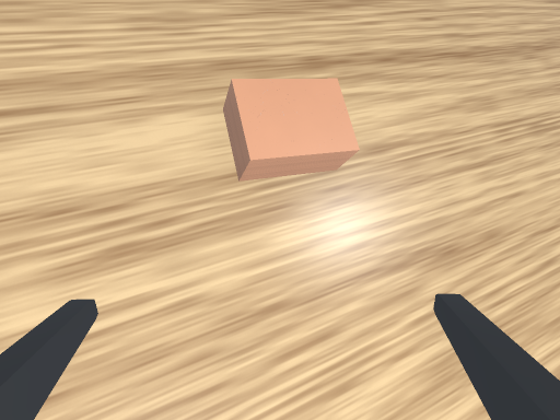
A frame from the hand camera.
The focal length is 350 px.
the spot at <506, 327> camera distance - 26.6 cm
direct distance the block located at <288, 127>–the spot at <313, 394> - 16.3 cm
greater camera distance (the spot at <536, 93>, the spot at <238, 120>) - The spot at <536, 93>
the block located at <288, 127> range from camera - 21.6 cm
